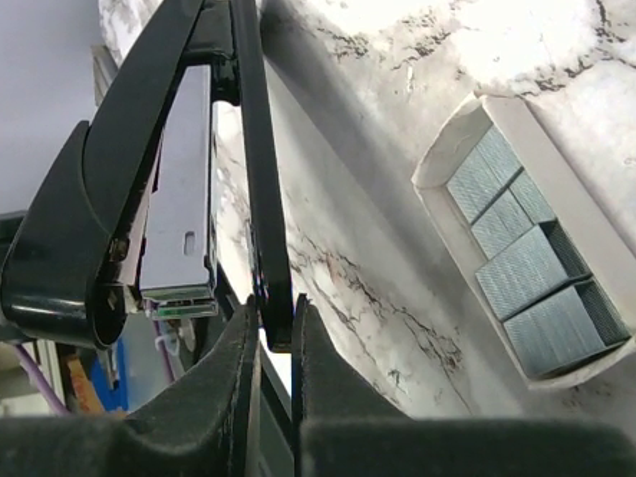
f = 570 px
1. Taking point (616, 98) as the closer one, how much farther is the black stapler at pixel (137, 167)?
0.055 metres farther.
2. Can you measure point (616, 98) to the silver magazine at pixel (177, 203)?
I get 0.113 metres.
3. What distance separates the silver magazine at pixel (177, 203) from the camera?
That's 0.163 metres.
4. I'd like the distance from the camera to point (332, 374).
Estimated at 0.095 metres.
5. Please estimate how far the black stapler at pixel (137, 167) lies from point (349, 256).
Roughly 0.079 metres in a straight line.
